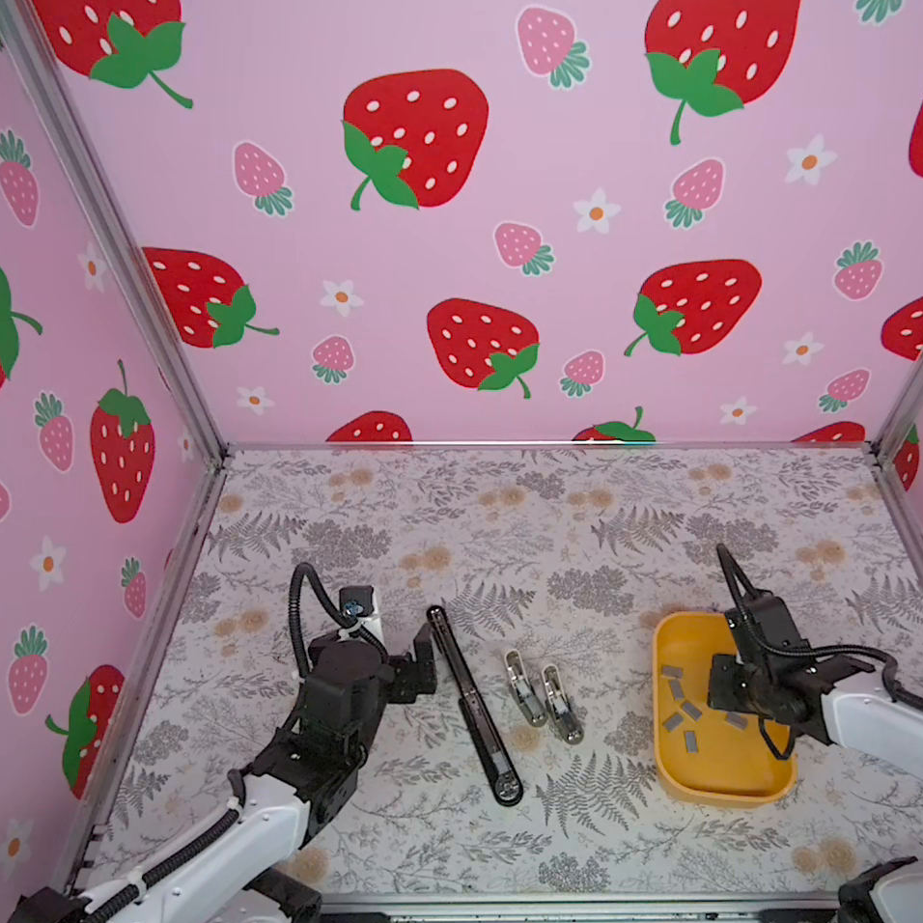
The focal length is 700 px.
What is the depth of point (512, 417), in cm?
122.9
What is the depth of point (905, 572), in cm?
108.3
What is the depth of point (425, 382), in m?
1.167
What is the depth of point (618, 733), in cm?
91.6
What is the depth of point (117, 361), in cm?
99.0
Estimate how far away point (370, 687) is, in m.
0.662
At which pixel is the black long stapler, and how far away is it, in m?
(507, 789), 0.851 m
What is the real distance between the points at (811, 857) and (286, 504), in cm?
89.9
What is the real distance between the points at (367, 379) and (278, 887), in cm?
76.8
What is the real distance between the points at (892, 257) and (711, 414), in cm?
35.3
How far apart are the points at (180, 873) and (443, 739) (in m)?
0.442
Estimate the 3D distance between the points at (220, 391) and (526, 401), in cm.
51.3
